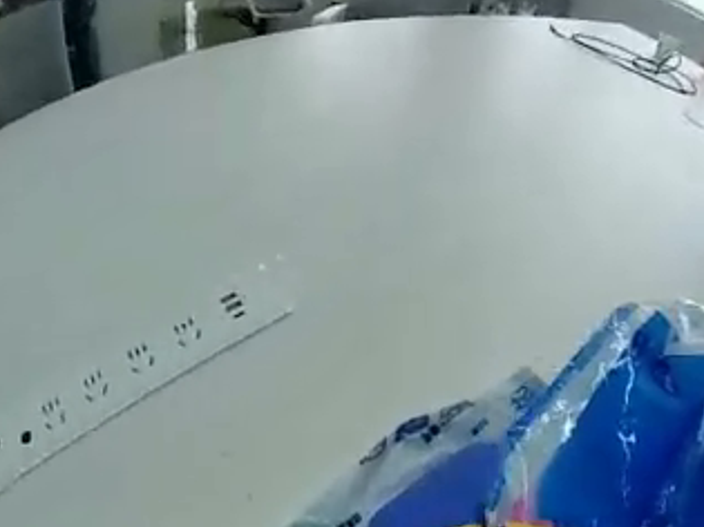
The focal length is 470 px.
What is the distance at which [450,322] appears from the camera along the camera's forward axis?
0.352 meters

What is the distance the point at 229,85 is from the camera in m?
0.645

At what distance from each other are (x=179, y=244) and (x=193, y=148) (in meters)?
0.165

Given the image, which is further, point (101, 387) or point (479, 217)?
point (479, 217)

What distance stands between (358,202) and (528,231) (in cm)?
16.8

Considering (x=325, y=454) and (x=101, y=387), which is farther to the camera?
(x=101, y=387)

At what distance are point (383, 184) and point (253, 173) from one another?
0.449ft

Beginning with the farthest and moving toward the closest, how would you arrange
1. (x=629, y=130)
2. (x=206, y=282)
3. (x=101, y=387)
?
(x=629, y=130)
(x=206, y=282)
(x=101, y=387)

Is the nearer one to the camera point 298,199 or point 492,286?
point 492,286

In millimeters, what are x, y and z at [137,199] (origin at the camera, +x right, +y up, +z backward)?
(-228, 69, -454)

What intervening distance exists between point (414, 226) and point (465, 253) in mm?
55

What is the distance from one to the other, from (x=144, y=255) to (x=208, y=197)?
0.300 feet

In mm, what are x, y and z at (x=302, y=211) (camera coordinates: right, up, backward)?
(-47, 49, -441)

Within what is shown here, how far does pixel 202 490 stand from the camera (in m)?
0.257

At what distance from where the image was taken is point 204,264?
39.0 centimetres

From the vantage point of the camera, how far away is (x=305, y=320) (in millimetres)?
350

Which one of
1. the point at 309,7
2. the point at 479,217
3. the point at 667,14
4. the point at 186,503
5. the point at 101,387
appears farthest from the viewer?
the point at 309,7

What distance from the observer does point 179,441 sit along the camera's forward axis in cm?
28.1

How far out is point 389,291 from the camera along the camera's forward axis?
373 mm

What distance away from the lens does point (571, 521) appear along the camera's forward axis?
110 millimetres

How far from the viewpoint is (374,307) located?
36.2 centimetres

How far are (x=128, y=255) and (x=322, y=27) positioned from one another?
2.156ft

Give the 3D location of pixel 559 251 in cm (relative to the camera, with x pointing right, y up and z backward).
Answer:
(19.6, 1.4, -41.8)
